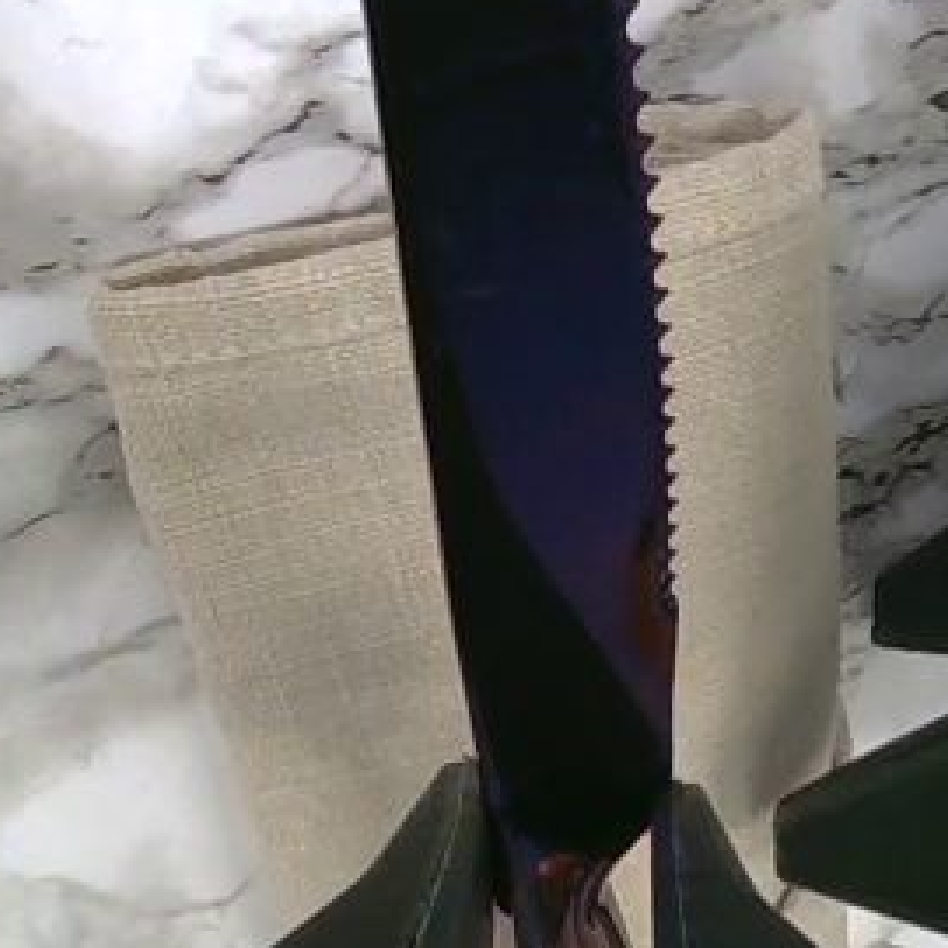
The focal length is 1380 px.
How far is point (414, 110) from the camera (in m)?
0.090
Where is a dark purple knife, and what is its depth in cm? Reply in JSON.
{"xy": [494, 5], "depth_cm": 8.8}
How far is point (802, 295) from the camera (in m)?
0.171
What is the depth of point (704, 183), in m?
0.153
